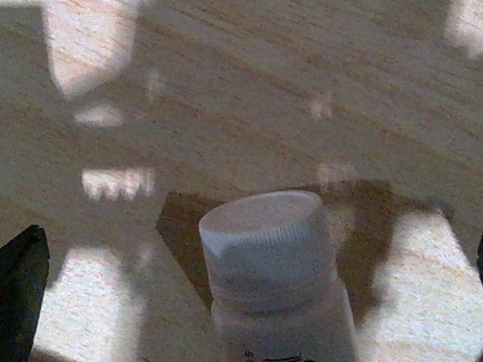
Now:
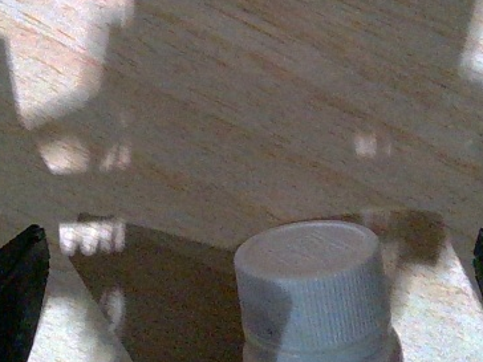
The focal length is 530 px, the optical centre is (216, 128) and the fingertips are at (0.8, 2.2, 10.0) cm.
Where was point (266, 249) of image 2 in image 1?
[225, 214]
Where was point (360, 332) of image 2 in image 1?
[301, 278]
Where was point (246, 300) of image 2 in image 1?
[208, 256]
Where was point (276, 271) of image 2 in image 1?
[228, 229]
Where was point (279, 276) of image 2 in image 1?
[229, 232]
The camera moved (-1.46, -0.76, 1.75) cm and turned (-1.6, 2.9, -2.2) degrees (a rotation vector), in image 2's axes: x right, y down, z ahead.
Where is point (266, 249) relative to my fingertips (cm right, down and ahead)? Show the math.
Match in image 1: (225, 214)
Lens distortion: small
With the camera's turn undone = (225, 214) rotated by (1.6, -2.9, 2.2) degrees = (195, 199)
Disparity in x = 195 - 266 = -71 px
Pixels from centre = 195 - 216 = -21 px
Depth = (focal length * move right - pixels from centre * move ahead) / disparity = (530 * (-1.46) - (-21) * 1.75) / (-71) = (-773.8 - (-36.75)) / (-71) = -737.05 / (-71) = 10.4 cm
Right of the camera = (x - centre x) * depth / focal length = (266 - 216) * 10.4 / 530 = 1.0 cm
Down from the camera = (y - centre y) * depth / focal length = (249 - 128) * 10.4 / 530 = 2.4 cm
Offset = (right, down, depth) - fingertips = (1.0, 2.4, 10.4) - (0.8, 2.2, 10.0) = (0.2, 0.2, 0.4) cm
If I closed now, would that point be between the fingertips? yes
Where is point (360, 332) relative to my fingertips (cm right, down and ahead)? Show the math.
Match in image 1: (301, 278)
Lens distortion: small
With the camera's turn undone = (301, 278) rotated by (1.6, -2.9, 2.2) degrees = (268, 264)
Disparity in x = 268 - 360 = -92 px
Pixels from centre = 268 - 216 = 52 px
Depth = (focal length * move right - pixels from centre * move ahead) / disparity = (530 * (-1.46) - 52 * 1.75) / (-92) = (-773.8 - 91) / (-92) = -864.8 / (-92) = 9.4 cm
Right of the camera = (x - centre x) * depth / focal length = (360 - 216) * 9.4 / 530 = 2.6 cm
Down from the camera = (y - centre y) * depth / focal length = (332 - 128) * 9.4 / 530 = 3.6 cm
Offset = (right, down, depth) - fingertips = (2.6, 3.6, 9.4) - (0.8, 2.2, 10.0) = (1.8, 1.4, -0.6) cm
If I closed now, would that point be between the fingertips? yes
